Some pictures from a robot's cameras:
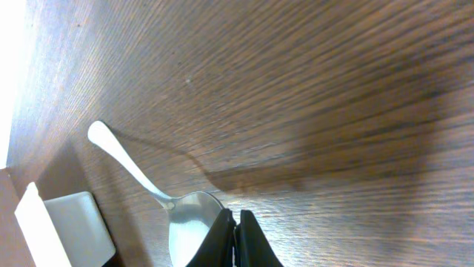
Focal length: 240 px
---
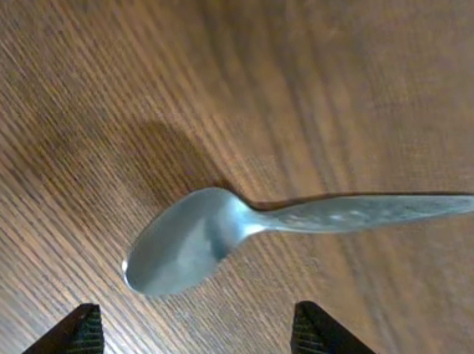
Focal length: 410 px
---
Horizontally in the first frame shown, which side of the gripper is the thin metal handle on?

left

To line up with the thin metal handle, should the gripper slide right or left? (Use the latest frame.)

right

